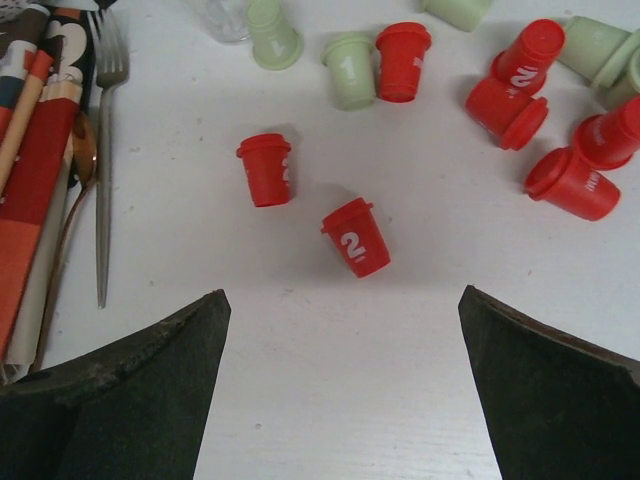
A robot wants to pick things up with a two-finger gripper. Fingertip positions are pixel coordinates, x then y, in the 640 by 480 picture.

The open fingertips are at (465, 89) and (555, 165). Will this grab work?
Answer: No

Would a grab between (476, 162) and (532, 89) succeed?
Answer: No

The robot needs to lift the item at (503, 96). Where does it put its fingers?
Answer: [[458, 96], [539, 144]]

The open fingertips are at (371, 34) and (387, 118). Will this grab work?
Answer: Yes

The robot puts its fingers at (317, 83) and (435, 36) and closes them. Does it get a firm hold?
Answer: Yes

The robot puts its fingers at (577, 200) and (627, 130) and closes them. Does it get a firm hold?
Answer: No

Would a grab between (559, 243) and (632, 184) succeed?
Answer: Yes

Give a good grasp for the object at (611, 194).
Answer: [[494, 195], [637, 186]]

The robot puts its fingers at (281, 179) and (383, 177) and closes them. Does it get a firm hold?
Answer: No

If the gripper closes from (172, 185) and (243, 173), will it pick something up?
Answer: No

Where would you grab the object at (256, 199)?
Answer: [[232, 182], [307, 173]]

